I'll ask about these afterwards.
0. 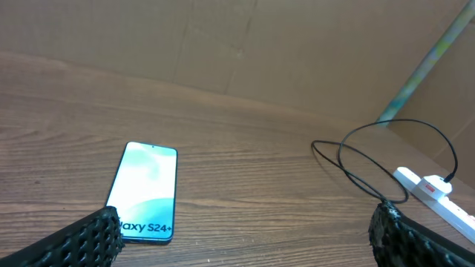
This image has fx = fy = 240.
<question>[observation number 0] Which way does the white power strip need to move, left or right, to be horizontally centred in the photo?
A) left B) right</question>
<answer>A)</answer>
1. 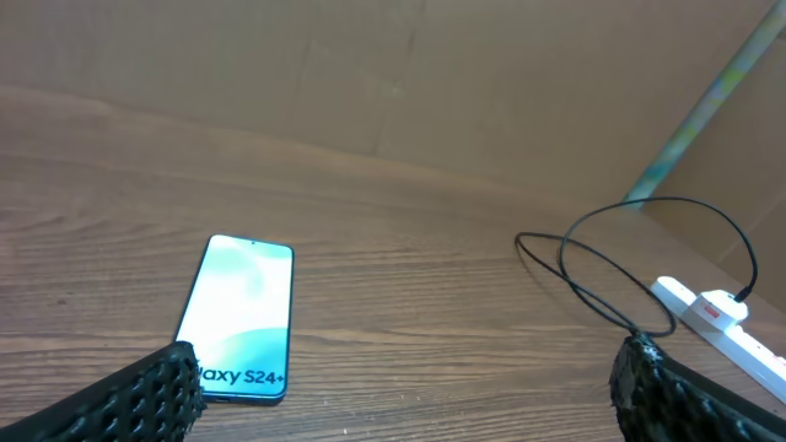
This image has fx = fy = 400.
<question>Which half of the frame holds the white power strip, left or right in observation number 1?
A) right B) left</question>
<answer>A)</answer>
